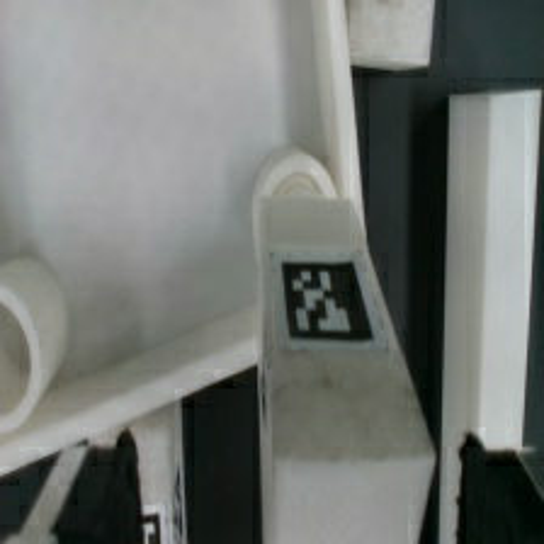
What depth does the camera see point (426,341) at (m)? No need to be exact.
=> 0.19 metres
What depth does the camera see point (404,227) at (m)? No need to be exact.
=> 0.18 metres
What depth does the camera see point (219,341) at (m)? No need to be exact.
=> 0.16 metres
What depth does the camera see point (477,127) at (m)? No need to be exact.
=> 0.15 metres
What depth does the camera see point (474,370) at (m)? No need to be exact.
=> 0.17 metres
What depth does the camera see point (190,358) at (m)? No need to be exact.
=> 0.15 metres
